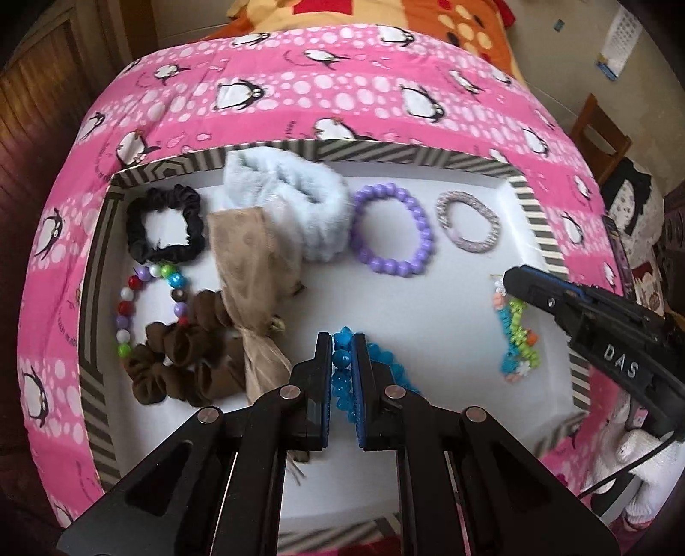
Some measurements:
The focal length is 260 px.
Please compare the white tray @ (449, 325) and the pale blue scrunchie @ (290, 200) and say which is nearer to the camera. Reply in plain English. The pale blue scrunchie is closest.
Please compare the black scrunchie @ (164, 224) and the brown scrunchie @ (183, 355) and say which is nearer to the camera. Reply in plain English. The brown scrunchie is closest.
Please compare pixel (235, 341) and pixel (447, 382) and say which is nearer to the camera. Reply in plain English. Pixel (235, 341) is closest.
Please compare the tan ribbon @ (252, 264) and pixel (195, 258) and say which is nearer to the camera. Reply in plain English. The tan ribbon @ (252, 264) is closest.
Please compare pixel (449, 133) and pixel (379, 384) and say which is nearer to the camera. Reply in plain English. Pixel (379, 384) is closest.
